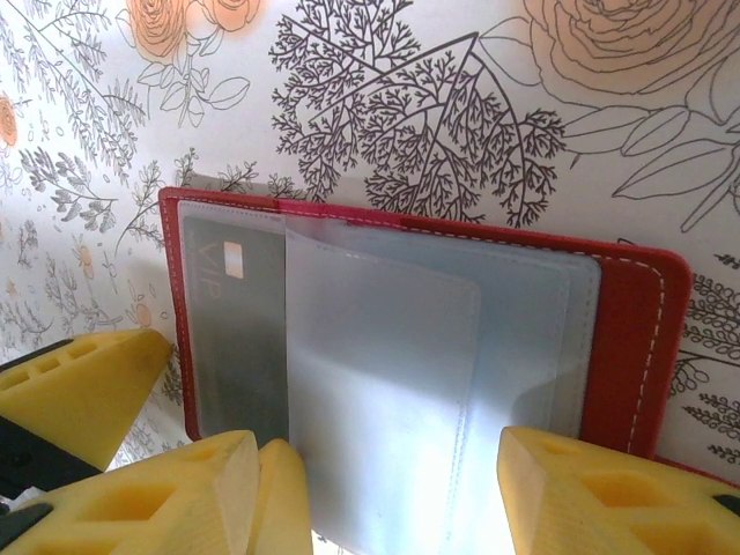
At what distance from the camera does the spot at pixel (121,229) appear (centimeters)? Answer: Roughly 20.0 cm from the viewpoint.
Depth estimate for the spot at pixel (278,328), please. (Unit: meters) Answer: Estimated at 0.135 m.
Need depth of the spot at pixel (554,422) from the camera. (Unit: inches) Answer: 3.6 in, roughly.
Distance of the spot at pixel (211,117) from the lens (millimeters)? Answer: Maybe 147 mm.
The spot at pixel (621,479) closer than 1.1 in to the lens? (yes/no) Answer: No
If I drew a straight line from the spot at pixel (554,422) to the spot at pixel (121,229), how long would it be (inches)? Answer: It comes to 7.5 in.
